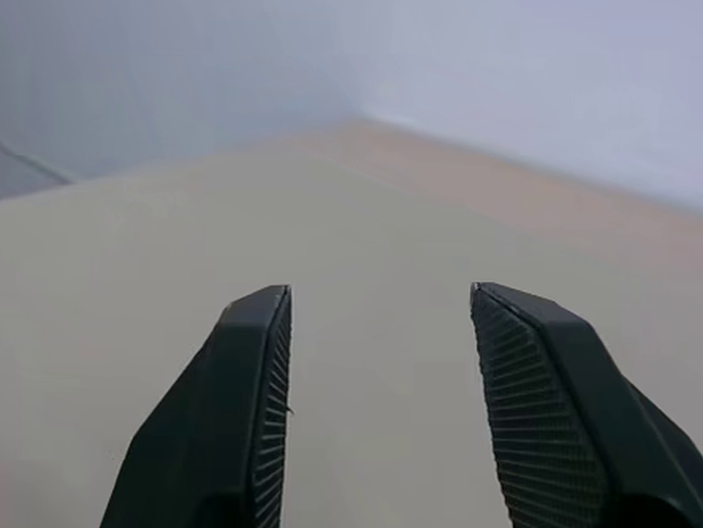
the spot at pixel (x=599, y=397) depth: 6.9 centimetres.
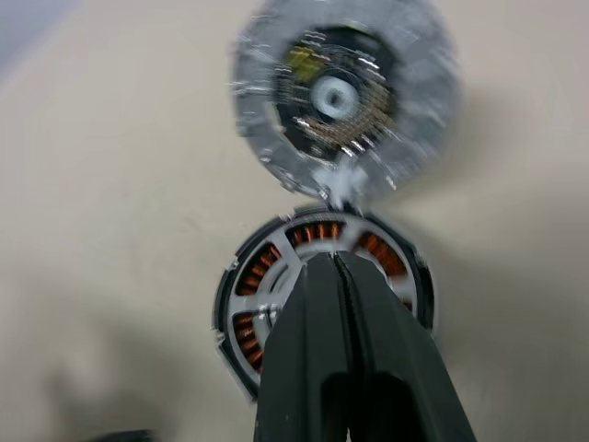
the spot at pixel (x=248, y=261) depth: 12.9 centimetres.
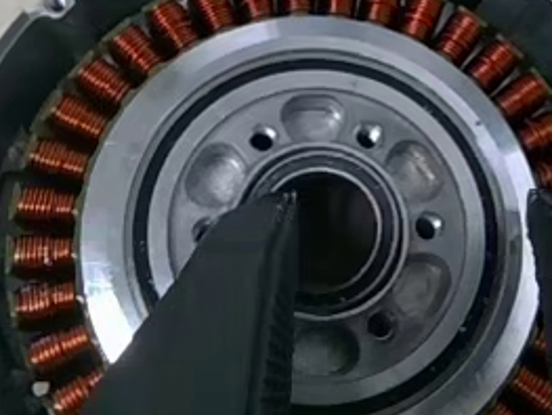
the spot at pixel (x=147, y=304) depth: 10.6 centimetres.
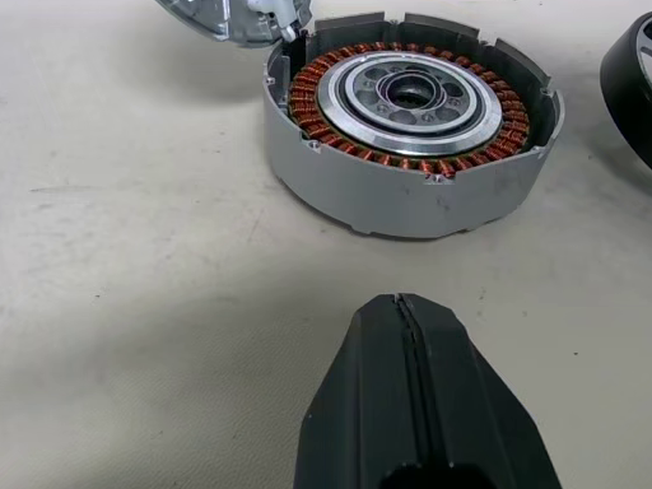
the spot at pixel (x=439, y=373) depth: 6.7 centimetres.
